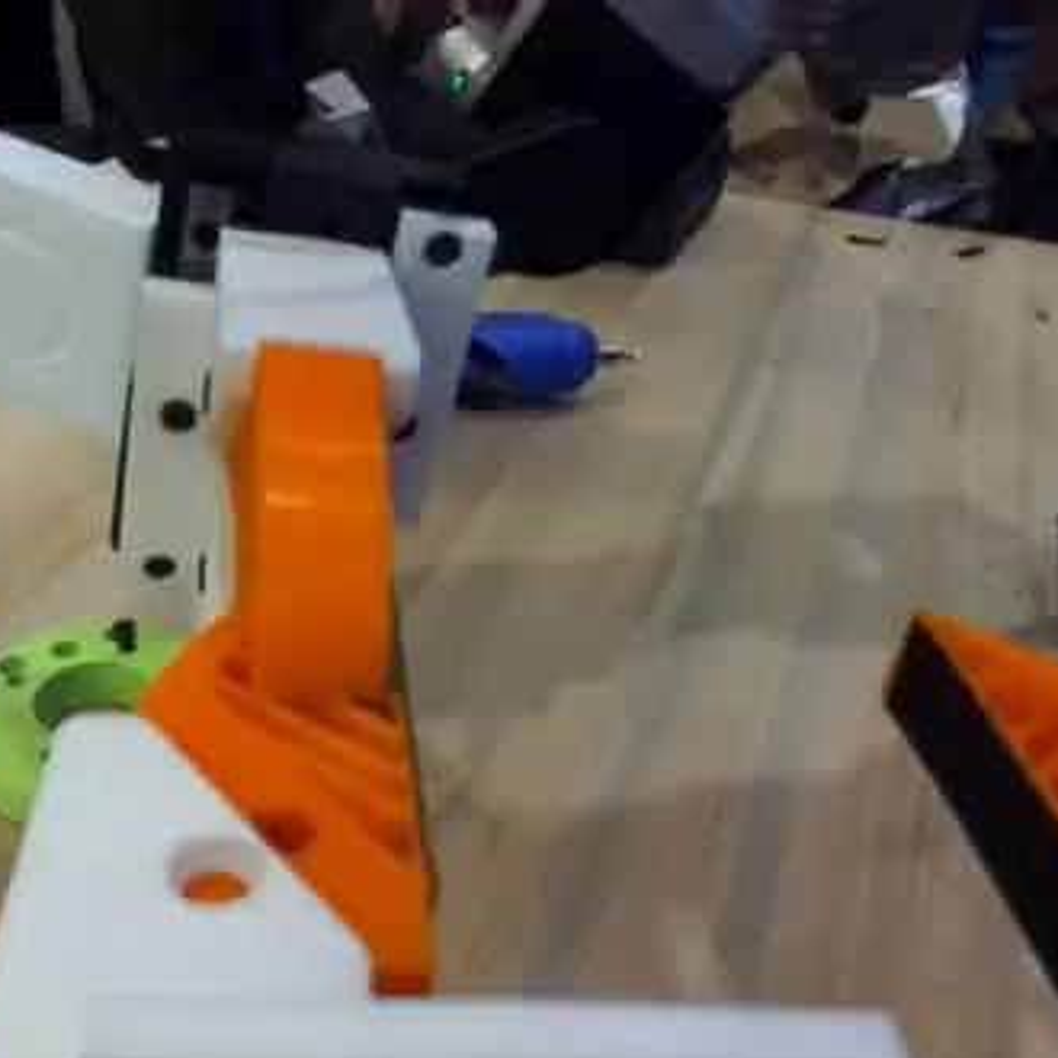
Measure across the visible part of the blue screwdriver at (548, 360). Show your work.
Actual size ≈ 4.4 cm
Edge pixels: (548, 315), (548, 402)
Size in the image = 402 − 315 = 87 px
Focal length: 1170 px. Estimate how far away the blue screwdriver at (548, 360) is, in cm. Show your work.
Depth = focal length × actual size ÷ size in the image = 1170 × 4.4 ÷ 87 = 59.2 cm
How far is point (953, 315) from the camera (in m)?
0.736
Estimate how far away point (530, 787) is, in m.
0.396
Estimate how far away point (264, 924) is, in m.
0.125
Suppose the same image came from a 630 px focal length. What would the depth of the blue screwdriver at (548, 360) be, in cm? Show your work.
Depth = focal length × actual size ÷ size in the image = 630 × 4.4 ÷ 87 = 31.9 cm
